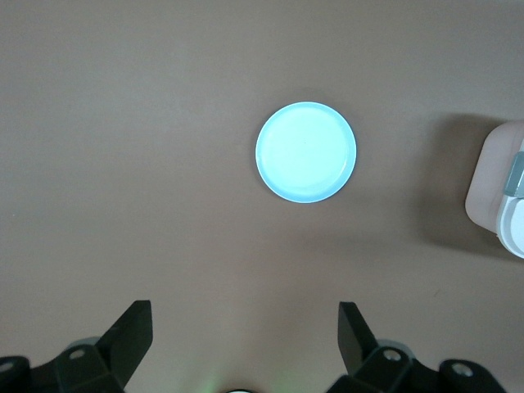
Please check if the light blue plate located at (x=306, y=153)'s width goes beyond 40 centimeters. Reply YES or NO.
NO

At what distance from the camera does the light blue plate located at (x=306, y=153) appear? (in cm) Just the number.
60.1

